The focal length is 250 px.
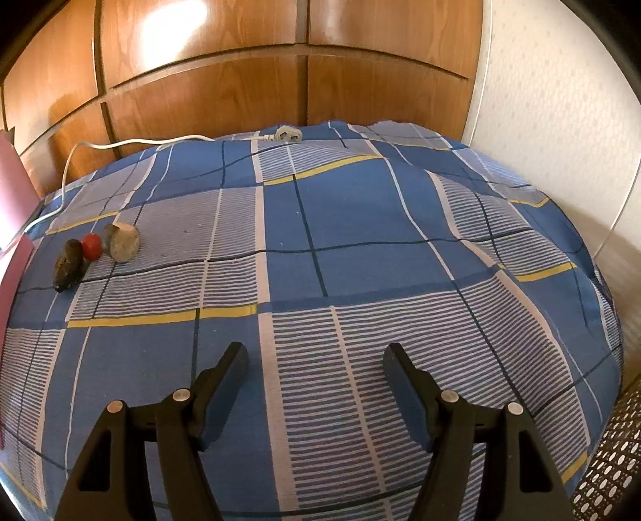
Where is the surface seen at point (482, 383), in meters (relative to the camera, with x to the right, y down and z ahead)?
(0.093, 0.058, 0.104)

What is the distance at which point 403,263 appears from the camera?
16.6 cm

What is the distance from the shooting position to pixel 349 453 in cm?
8.5

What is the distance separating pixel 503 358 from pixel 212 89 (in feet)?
1.682

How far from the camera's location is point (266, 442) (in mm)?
87

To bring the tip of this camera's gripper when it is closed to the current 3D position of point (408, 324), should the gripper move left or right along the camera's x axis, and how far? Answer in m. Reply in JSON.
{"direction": "right", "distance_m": 0.052}

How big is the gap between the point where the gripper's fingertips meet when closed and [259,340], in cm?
3.1

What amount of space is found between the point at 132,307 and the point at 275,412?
0.389ft

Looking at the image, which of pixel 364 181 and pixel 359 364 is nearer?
pixel 359 364

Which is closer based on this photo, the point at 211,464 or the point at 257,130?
the point at 211,464

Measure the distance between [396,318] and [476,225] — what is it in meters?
0.137

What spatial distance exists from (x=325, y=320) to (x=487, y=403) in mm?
105

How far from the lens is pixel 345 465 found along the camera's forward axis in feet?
0.265

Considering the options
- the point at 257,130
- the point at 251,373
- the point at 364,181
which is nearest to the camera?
the point at 251,373

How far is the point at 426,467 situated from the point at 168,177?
0.365 m

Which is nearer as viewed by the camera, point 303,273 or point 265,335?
point 265,335

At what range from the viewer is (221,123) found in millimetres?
356

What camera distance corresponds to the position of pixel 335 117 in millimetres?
393

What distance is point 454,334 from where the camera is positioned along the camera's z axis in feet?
0.418

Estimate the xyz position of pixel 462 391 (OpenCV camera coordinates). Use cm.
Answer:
(7.7, 5.9, 10.3)

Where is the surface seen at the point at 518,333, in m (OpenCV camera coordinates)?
(0.129, 0.034, 0.114)

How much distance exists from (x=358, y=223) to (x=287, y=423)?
156 mm

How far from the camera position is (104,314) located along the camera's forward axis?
0.126 m

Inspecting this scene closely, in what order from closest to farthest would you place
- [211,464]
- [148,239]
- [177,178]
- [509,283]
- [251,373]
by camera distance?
[211,464]
[251,373]
[509,283]
[148,239]
[177,178]

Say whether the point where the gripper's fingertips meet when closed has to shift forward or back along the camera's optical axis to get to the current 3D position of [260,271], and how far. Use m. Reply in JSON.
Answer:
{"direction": "forward", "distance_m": 0.027}

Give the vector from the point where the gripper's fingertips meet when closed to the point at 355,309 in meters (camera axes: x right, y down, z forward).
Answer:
(0.022, -0.019, 0.009)

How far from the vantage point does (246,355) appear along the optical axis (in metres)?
0.109
